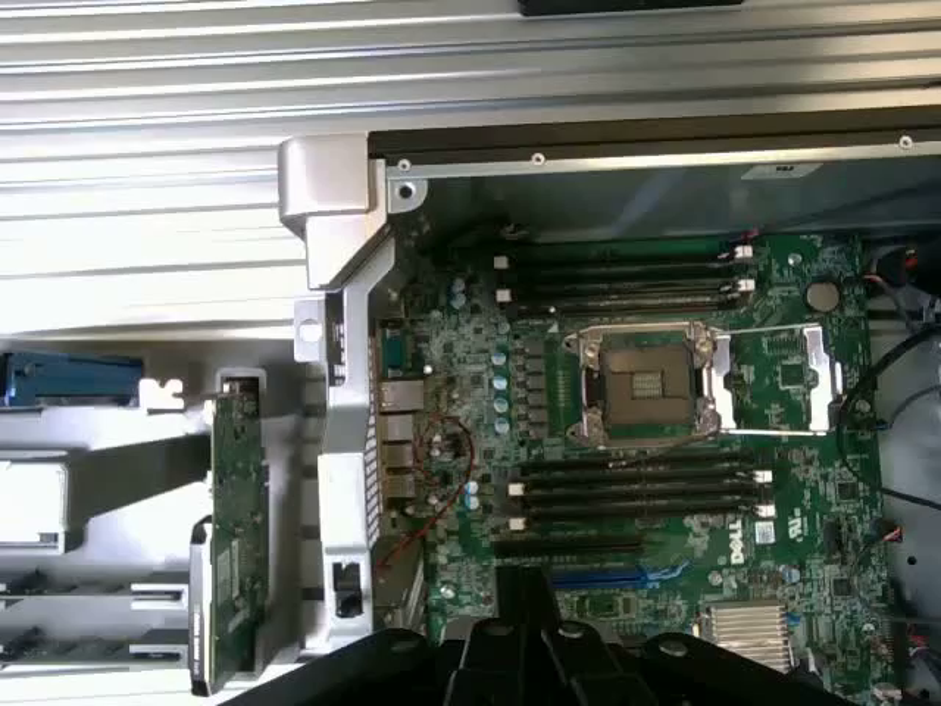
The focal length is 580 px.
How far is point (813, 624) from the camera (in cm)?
35.4
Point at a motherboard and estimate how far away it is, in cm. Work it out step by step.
Pixel: (606, 412)
Endpoints: (634, 240), (634, 643)
Size in pixels = 643 - 240 = 403 px
Physical size ≈ 25.0 cm
Depth = focal length · physical size / size in pixels = 580 · 25.0 / 403 = 36.0 cm
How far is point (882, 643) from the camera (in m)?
0.355
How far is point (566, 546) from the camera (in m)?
0.354
